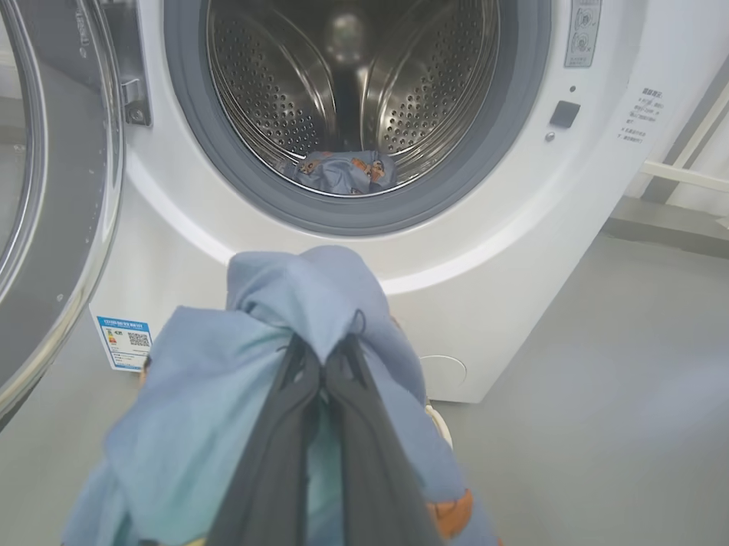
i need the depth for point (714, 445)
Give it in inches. 26.7 inches.
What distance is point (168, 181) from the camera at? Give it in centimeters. 36.7 centimeters.
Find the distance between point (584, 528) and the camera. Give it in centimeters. 52.1 centimeters.
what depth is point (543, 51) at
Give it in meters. 0.322 meters.
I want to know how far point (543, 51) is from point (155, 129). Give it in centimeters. 35.5 centimeters.
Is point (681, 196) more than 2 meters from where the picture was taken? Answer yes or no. No.
